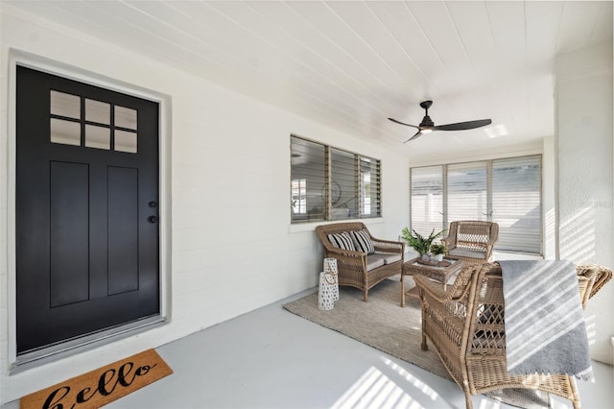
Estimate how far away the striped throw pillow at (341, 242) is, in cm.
379.5
